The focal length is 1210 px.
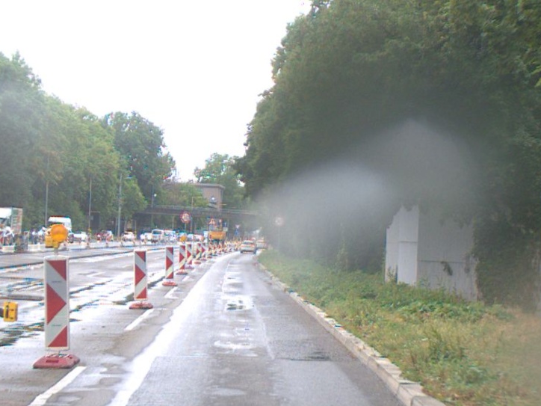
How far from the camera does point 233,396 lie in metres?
12.0

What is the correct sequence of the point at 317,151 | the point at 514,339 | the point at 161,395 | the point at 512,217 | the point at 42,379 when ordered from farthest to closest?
1. the point at 317,151
2. the point at 512,217
3. the point at 514,339
4. the point at 42,379
5. the point at 161,395

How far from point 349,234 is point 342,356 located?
34128mm

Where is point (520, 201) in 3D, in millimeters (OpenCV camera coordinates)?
(5803, -36, 28038)

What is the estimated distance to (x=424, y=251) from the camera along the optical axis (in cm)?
3292

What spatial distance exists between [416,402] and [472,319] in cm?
1034

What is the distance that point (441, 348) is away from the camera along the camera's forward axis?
14.3 meters

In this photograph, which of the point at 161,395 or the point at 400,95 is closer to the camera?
the point at 161,395

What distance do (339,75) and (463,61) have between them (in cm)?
914

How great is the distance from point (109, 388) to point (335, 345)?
652 cm

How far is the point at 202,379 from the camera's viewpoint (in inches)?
532

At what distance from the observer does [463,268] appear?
3241 cm

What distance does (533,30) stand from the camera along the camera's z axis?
16105 millimetres

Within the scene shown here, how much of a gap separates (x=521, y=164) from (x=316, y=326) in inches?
327

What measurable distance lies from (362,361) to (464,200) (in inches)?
461

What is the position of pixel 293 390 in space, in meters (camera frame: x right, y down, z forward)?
(0.24, 1.87, 12.60)

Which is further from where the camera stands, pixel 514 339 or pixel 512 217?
pixel 512 217

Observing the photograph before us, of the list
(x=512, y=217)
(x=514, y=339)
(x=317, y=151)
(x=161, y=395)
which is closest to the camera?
(x=161, y=395)

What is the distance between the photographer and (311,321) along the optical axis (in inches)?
938

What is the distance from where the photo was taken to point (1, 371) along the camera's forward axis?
13913 mm

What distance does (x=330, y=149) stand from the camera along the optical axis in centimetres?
4682

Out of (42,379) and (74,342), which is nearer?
(42,379)

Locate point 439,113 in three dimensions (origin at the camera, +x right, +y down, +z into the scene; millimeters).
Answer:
(4259, -2166, 30587)
